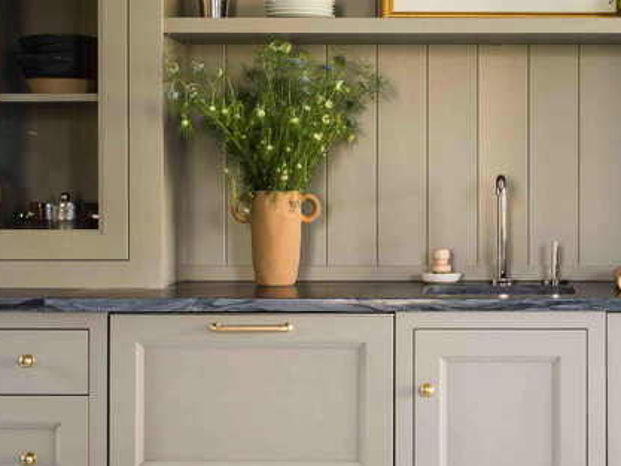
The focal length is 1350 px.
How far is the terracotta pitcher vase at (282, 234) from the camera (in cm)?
315.0
